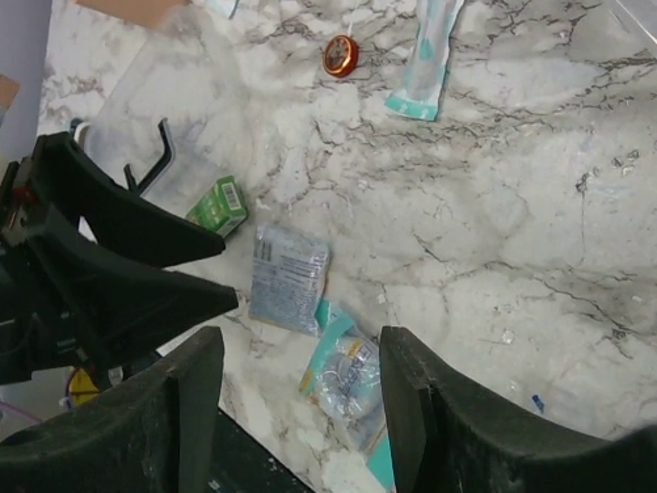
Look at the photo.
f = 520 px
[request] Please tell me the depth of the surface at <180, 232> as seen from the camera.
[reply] 33.4 cm.
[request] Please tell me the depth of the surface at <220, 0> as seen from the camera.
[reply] 42.8 cm.
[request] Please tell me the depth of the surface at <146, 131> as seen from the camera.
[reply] 51.2 cm.
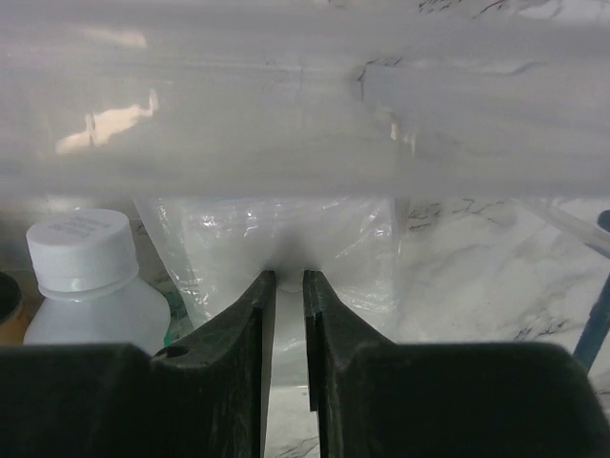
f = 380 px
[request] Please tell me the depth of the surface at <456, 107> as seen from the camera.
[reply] 14.0 cm.
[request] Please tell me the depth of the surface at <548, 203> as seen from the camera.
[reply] 16.3 cm.
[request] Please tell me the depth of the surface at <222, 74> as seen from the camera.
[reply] 12.7 cm.
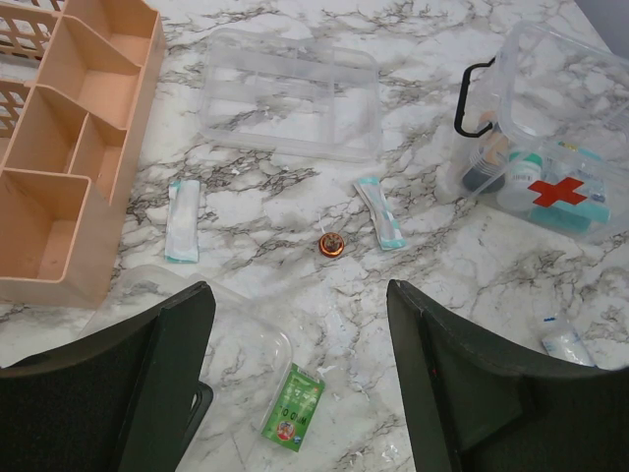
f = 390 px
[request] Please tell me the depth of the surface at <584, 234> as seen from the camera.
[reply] 45.6 cm.
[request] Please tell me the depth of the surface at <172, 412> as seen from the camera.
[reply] 10.7 cm.
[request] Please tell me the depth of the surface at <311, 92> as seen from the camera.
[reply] 47.2 cm.
